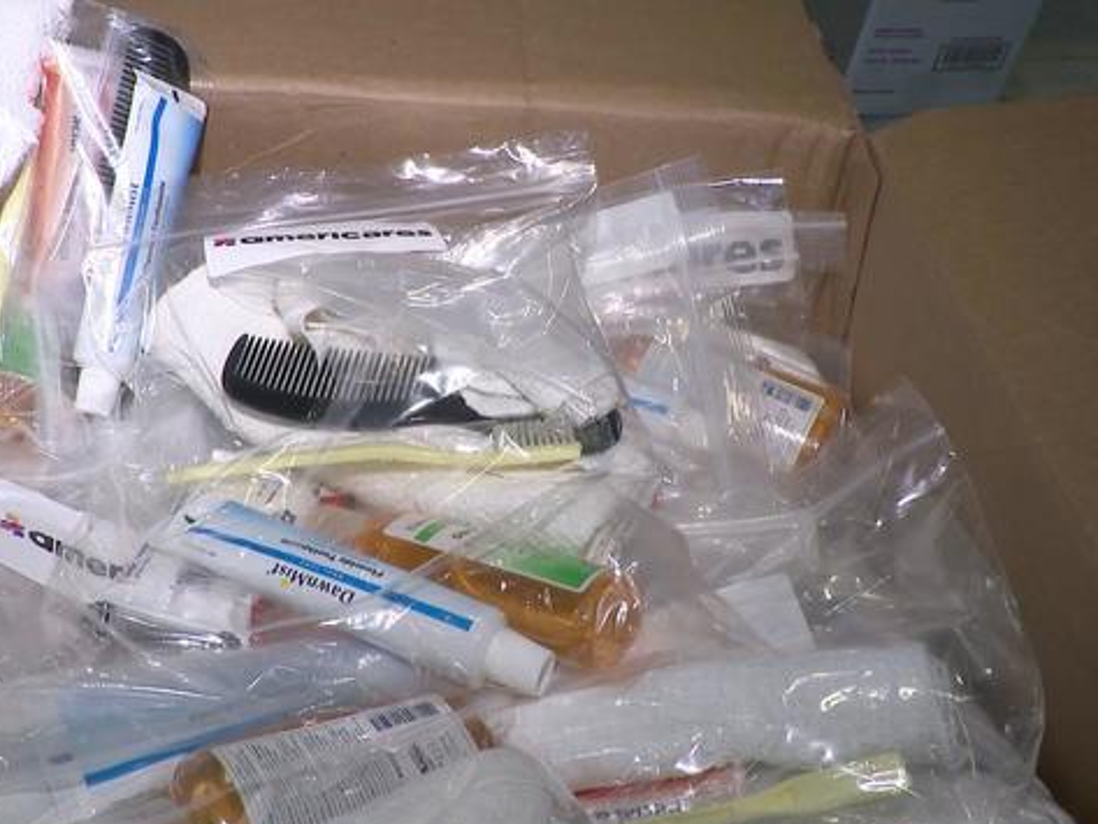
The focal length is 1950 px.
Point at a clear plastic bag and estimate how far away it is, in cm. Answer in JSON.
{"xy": [709, 330], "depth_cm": 80.8}
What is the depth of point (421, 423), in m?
0.724
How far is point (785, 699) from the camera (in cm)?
66.8
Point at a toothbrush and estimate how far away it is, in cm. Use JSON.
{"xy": [409, 453], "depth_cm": 72.4}
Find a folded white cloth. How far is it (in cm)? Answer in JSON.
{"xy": [743, 716], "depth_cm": 66.6}
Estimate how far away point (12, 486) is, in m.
0.717
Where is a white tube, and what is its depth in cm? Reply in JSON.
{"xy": [365, 595], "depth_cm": 68.3}
